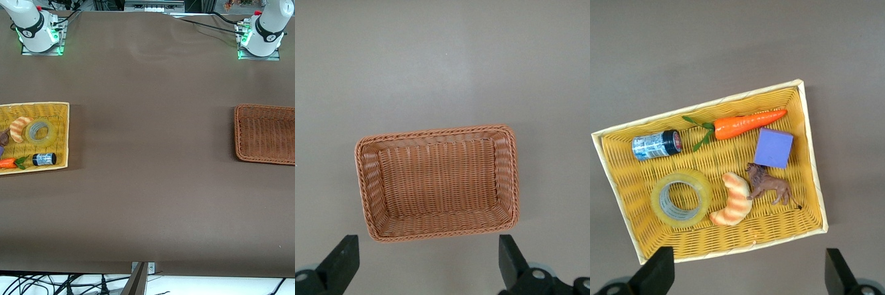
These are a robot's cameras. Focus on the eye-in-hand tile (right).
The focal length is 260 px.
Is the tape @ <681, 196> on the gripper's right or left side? left
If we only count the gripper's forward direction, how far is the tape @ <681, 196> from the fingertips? around 38.4 cm
